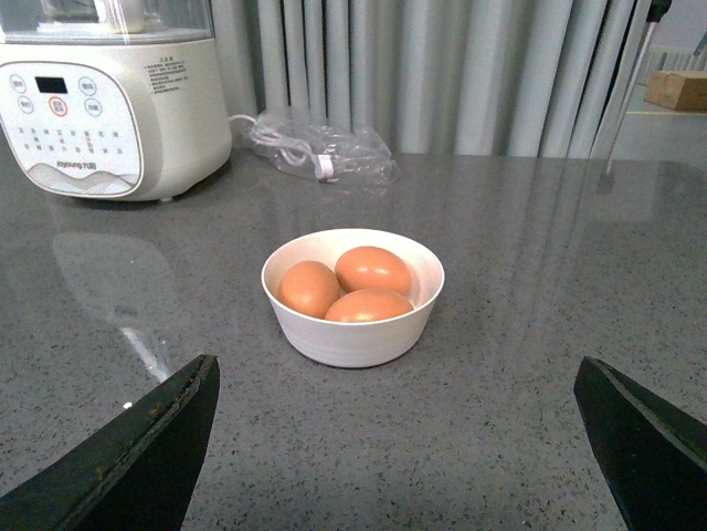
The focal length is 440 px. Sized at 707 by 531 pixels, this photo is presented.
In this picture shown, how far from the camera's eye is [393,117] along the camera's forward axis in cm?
70.4

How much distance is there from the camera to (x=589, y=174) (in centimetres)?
61.8

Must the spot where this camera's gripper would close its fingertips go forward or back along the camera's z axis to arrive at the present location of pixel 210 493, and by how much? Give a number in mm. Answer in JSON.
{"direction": "forward", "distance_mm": 106}

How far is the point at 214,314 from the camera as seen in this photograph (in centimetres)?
32.8

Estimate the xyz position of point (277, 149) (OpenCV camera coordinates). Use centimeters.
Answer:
(-11.1, -17.6, 63.9)

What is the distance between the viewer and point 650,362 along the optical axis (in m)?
0.28

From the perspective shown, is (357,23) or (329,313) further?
(357,23)

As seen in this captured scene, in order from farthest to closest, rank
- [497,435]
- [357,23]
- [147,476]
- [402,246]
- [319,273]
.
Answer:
[357,23], [402,246], [319,273], [497,435], [147,476]

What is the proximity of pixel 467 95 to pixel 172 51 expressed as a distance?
0.42 metres

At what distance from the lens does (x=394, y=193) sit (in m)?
0.55

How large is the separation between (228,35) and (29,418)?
56.3 cm

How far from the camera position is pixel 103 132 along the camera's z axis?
0.43 m

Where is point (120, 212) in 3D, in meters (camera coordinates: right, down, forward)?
(-0.262, -0.065, 0.491)

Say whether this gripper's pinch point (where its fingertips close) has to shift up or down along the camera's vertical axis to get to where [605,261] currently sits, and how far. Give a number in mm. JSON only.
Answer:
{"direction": "up", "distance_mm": 31}

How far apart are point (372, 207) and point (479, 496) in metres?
0.36

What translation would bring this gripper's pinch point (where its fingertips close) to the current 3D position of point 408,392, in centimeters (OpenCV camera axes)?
(2.4, 5.0, 16.2)

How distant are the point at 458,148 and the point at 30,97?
1.856 feet

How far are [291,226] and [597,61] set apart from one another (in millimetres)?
498

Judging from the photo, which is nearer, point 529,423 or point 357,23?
point 529,423

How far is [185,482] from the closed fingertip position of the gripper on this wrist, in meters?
0.05

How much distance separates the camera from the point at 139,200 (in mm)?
499

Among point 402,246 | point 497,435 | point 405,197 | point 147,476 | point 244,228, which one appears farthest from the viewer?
point 405,197

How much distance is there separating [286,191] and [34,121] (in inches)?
10.58

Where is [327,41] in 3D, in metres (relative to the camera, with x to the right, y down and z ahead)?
(-0.039, -0.330, 0.629)

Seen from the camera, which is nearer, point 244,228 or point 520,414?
point 520,414

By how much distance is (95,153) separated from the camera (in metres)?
0.45

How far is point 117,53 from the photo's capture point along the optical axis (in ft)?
1.34
